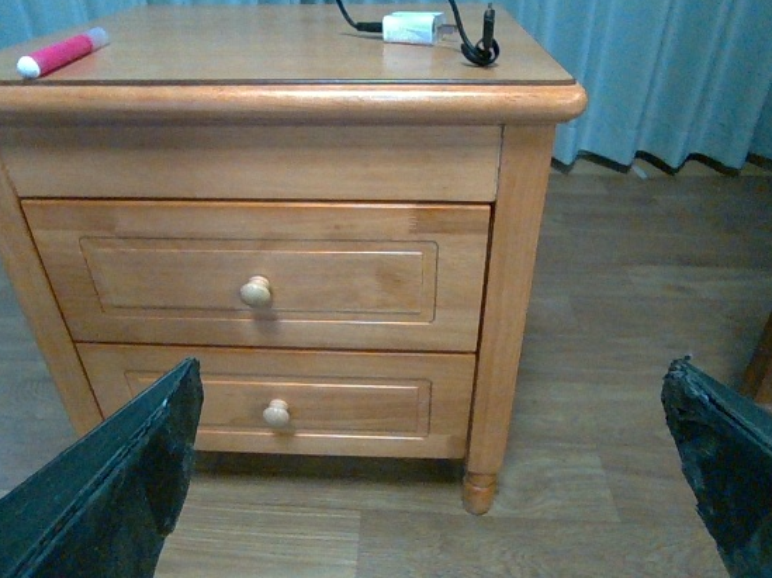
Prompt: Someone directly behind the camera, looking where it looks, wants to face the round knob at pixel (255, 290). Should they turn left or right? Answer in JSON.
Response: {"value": "left"}

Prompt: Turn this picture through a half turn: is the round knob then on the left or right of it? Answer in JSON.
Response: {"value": "right"}

